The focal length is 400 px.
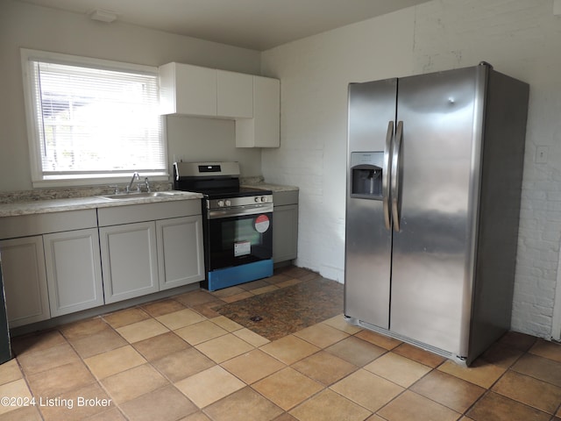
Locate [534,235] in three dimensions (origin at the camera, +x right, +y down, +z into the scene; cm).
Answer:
(175, 17, 279)

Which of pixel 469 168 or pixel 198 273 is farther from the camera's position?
pixel 198 273

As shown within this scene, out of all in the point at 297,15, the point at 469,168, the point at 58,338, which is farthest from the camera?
the point at 297,15

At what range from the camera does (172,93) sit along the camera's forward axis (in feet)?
12.3

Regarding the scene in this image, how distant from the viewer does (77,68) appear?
3.45m

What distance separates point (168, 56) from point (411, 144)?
103 inches

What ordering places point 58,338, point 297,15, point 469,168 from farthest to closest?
1. point 297,15
2. point 58,338
3. point 469,168

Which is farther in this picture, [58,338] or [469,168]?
[58,338]

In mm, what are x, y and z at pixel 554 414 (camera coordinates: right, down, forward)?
(1361, 1013, 2012)

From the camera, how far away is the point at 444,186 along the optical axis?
2.41m

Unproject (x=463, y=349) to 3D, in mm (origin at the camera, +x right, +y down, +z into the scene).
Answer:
(1097, 834, 2430)

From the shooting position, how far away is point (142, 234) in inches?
131

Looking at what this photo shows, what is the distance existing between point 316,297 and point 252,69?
269 centimetres

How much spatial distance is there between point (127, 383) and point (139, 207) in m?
1.44

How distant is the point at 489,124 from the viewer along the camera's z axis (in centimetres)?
231

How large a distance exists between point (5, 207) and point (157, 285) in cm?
126

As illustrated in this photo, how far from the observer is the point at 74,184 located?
3486 millimetres

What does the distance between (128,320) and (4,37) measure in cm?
236

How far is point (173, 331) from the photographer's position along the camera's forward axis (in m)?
2.94

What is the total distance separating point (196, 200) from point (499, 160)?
2.42 meters

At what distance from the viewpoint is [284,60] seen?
14.5 feet

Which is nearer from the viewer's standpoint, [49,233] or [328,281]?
[49,233]

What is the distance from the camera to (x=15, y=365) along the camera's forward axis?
2475 mm
